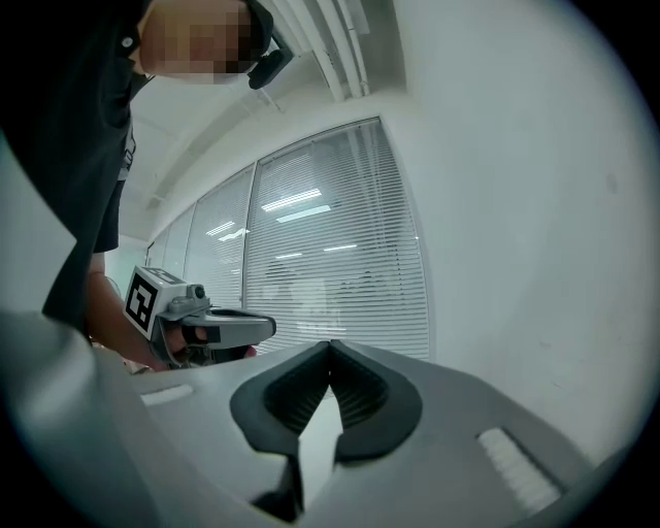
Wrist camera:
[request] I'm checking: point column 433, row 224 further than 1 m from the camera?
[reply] no
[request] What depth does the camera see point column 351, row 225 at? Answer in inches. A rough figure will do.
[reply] ~32 in
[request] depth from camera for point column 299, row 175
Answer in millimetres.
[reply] ~1021 mm
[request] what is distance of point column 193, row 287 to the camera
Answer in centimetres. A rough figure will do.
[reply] ~18 cm
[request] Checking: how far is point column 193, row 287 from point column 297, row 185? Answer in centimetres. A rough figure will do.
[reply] ~101 cm
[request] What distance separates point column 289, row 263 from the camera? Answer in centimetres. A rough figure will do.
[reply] ~91 cm
